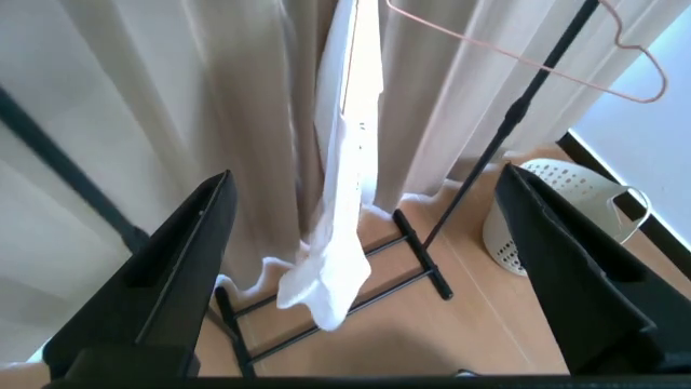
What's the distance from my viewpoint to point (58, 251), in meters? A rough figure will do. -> 0.73 meters
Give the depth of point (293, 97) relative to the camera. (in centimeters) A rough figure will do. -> 67 centimeters
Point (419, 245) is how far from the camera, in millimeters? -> 1374 millimeters
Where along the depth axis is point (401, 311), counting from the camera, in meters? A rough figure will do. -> 1.28 meters
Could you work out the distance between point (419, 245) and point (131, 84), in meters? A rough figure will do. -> 1.12 meters
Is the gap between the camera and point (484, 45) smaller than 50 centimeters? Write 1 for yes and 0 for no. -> 0
